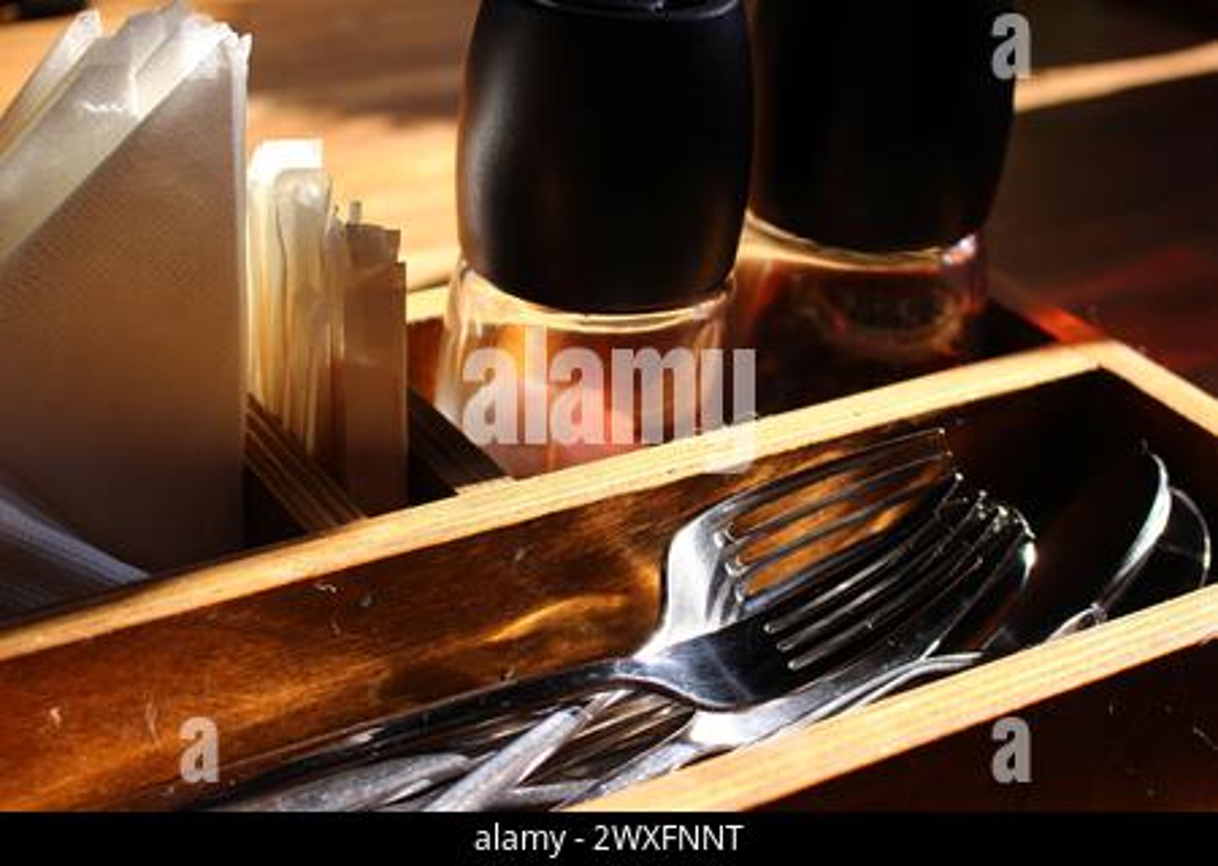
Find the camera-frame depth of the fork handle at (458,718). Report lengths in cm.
Approximately 47 centimetres
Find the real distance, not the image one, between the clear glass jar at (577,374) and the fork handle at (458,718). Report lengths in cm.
Approximately 10 centimetres
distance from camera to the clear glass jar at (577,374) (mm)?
Approximately 549 millimetres
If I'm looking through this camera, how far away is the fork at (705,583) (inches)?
Approximately 21 inches
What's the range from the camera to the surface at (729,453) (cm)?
Approximately 54 centimetres
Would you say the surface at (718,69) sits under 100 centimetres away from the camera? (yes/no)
Yes
